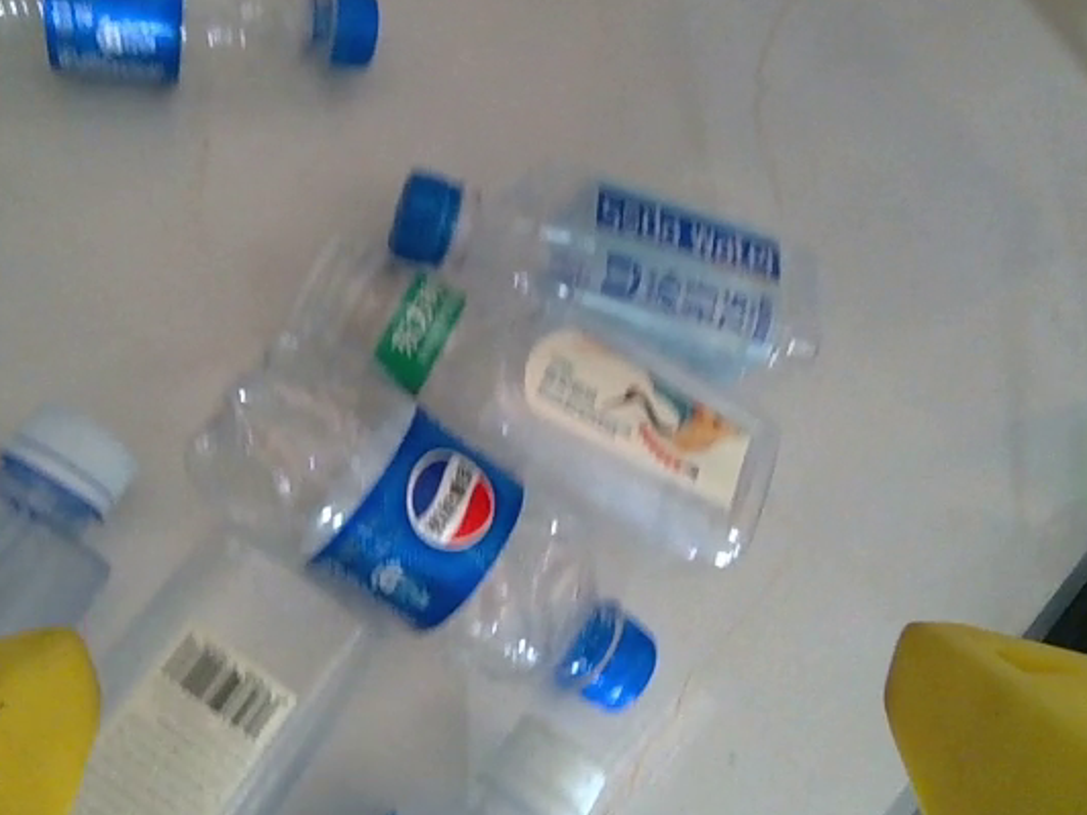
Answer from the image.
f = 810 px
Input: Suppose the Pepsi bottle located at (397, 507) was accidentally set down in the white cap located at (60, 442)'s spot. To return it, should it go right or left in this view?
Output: Right.
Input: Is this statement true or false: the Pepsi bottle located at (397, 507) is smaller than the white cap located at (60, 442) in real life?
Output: False.
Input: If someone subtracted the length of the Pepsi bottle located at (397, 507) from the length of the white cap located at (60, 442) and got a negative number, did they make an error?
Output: No.
